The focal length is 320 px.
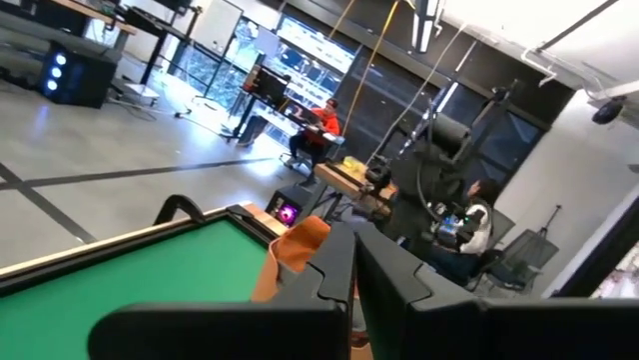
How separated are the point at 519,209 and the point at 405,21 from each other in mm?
3026

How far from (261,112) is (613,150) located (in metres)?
4.78

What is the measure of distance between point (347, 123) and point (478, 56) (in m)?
2.00

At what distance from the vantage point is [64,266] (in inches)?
18.03

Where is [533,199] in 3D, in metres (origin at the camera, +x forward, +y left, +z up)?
(4.341, -2.858, -0.211)

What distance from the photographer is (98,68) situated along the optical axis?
10.394 ft

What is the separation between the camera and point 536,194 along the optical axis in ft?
14.21

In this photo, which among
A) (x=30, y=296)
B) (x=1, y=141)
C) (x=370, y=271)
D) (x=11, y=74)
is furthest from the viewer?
(x=11, y=74)

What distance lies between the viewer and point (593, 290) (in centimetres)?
63.2

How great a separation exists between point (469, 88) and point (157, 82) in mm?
4607

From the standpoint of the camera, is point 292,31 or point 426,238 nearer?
point 426,238

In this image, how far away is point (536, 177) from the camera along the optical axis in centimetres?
433.0

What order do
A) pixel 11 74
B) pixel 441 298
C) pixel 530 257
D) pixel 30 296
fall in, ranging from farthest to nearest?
pixel 530 257
pixel 11 74
pixel 30 296
pixel 441 298

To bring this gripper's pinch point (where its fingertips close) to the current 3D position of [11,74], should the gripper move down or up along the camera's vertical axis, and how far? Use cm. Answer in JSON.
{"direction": "up", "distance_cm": 101.3}

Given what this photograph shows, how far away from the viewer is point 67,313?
0.41m

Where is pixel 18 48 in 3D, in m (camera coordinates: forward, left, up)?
(2.973, 2.820, 1.253)

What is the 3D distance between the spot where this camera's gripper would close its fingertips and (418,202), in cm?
43.0

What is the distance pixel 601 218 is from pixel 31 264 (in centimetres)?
544.2

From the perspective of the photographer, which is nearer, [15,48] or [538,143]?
[15,48]

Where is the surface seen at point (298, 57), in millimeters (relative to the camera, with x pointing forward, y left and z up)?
(4659, 355, 1822)

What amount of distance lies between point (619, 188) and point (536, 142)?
3.627ft

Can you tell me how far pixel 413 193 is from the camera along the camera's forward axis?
20.18 inches

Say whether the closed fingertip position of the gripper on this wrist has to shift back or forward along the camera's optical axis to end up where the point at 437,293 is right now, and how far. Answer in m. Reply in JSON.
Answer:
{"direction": "back", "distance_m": 0.049}

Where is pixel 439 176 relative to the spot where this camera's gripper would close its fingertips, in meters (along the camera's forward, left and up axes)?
(0.410, -0.179, 0.031)

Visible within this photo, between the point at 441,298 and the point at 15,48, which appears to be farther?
the point at 15,48

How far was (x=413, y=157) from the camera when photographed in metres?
0.49

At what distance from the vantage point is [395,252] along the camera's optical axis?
0.261 ft
